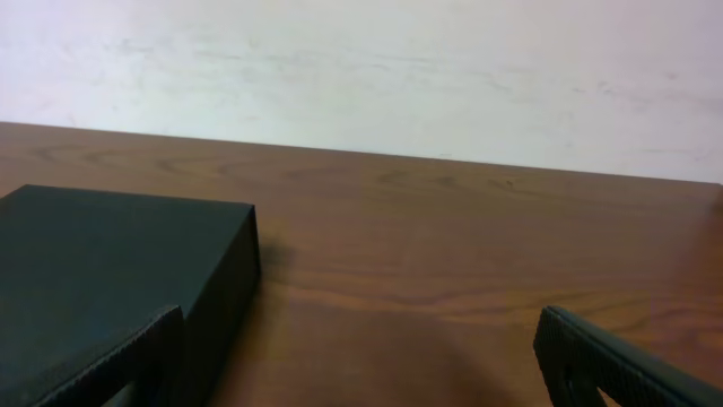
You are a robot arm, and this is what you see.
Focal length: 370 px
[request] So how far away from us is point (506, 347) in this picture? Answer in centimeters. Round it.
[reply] 30 cm
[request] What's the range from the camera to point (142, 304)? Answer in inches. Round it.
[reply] 8 in
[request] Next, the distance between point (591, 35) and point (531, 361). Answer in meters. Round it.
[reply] 0.44 m
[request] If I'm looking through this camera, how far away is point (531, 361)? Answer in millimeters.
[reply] 289 mm
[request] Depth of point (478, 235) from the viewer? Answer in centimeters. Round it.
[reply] 43 cm
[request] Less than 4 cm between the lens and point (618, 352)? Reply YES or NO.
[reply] NO
